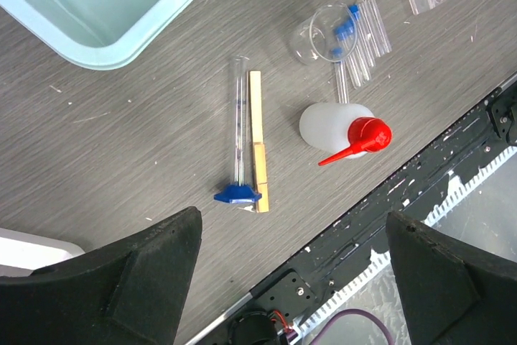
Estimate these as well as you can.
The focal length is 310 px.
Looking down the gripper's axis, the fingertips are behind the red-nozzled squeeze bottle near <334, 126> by 16.4 centimetres.
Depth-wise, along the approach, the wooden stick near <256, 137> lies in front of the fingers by 20.0 centimetres.
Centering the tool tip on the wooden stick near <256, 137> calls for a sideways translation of 4.8 centimetres left.
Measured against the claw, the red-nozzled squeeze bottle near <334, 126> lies right.
